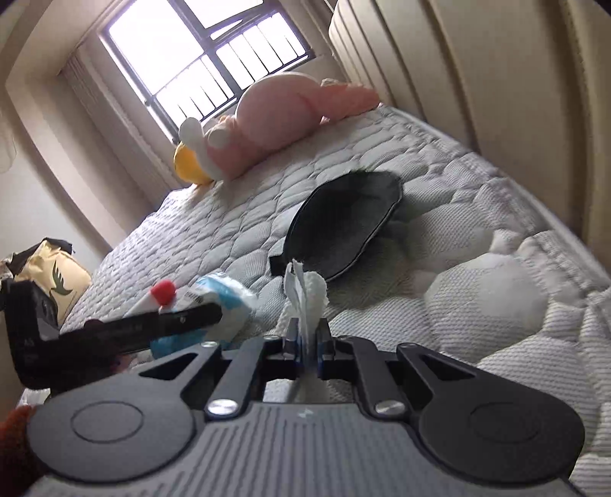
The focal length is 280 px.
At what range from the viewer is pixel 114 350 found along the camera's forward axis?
0.144 metres

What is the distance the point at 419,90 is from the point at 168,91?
7.466 ft

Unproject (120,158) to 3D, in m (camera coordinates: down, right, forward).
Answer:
(-0.857, -1.610, 1.987)

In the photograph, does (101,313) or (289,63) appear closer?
(101,313)

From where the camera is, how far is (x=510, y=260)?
0.145m

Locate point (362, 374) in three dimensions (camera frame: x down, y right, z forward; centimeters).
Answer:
(3.1, 1.5, 6.9)

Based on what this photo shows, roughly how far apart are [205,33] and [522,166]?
2.247 meters

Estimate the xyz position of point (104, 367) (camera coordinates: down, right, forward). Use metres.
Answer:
(0.075, -0.138, 0.149)

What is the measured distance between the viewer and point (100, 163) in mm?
1852

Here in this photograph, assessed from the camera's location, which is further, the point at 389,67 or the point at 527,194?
the point at 389,67

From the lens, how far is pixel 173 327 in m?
0.186

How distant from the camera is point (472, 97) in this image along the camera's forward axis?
22.3 cm

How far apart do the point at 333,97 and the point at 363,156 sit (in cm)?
31.4

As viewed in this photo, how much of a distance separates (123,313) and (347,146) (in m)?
0.546

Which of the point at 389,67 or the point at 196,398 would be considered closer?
the point at 196,398

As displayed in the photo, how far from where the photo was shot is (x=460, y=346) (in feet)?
0.429

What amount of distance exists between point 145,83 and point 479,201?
8.581 ft

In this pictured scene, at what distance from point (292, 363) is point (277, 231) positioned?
273mm

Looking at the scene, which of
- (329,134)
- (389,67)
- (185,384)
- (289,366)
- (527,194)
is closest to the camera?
(185,384)

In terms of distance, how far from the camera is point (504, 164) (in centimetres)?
22.4

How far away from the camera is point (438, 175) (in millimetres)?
259

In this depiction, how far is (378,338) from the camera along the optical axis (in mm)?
165

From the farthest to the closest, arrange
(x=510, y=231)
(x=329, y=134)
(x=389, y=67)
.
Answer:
1. (x=329, y=134)
2. (x=389, y=67)
3. (x=510, y=231)
